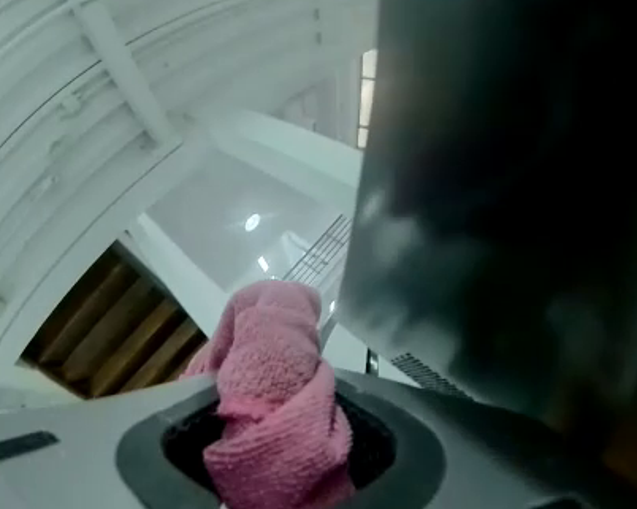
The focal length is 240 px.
sensor-to-point (x=91, y=286) distance: 129 centimeters
3D dist point (x=91, y=286) to point (x=86, y=107): 124 centimeters
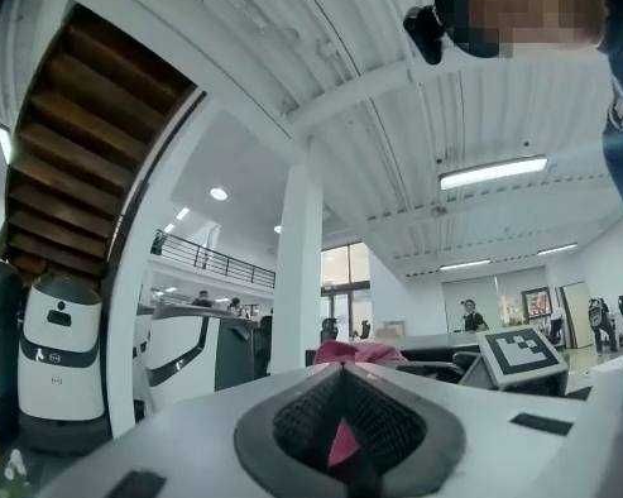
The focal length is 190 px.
sensor-to-point (x=504, y=207) distance: 214 centimeters
3D dist point (x=482, y=156) to point (x=383, y=200): 134 centimeters
